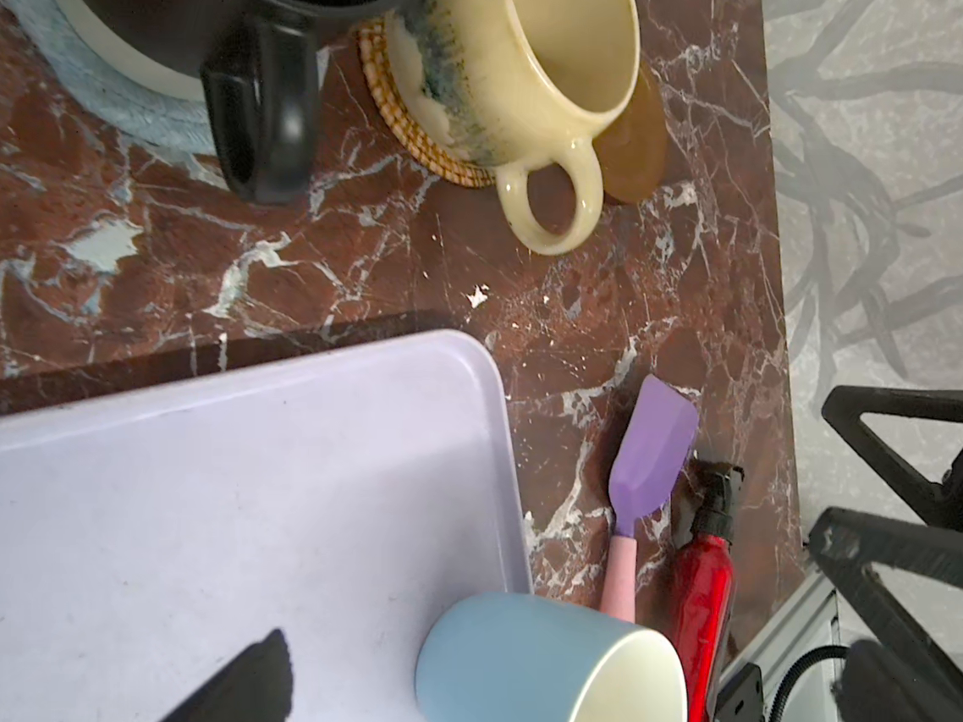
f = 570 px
alignment move for the cream-yellow cup in centimetres? Number only. Use signs: + is right and up.
Answer:
-1.6, 8.7
Could you estimate how far the cream-yellow cup is from the camera in centimetres? Number only.
Answer:
20.5
How far must I translate sideways so my jaws align with the tray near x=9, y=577 in centimetres? Number only. Use signs: + is right.
Answer:
-16.4
